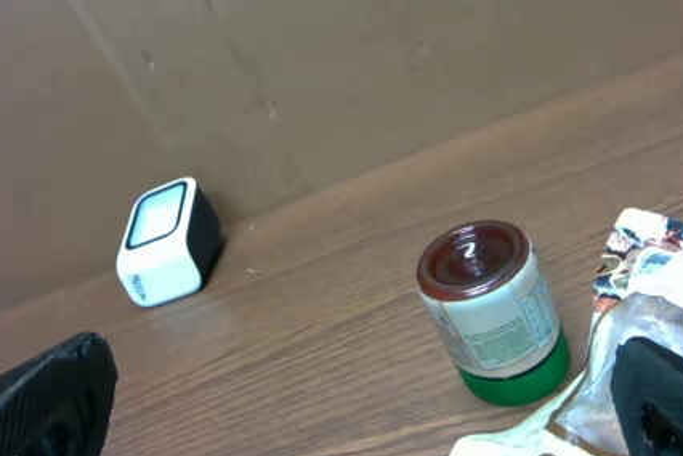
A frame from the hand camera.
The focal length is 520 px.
The true length of the jar at (484, 289), not its pixel size, is 10.1 cm.
Width-wise, the jar at (484, 289) comes in at 6.0 cm.
Looking through the camera, the jar at (484, 289) is about 24.9 cm away.
